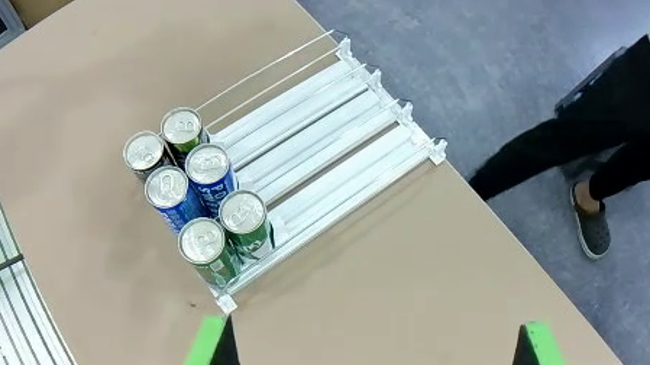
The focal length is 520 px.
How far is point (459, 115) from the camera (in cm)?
185.4
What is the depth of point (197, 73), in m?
0.788
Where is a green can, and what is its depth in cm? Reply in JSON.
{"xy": [243, 213], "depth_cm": 55.5}
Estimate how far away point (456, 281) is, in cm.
68.6
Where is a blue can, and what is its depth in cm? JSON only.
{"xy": [209, 165], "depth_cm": 57.3}
